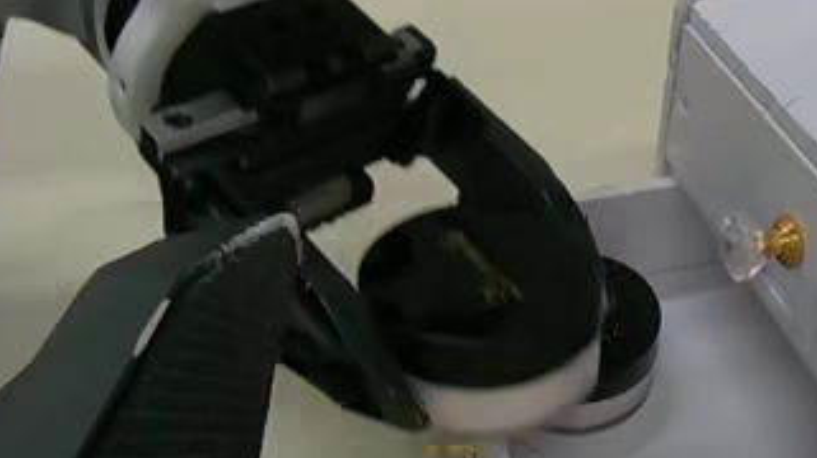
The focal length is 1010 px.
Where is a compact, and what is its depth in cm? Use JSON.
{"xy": [484, 298], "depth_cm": 21.5}
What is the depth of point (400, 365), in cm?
19.8
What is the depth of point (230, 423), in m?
0.083
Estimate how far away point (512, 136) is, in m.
0.247
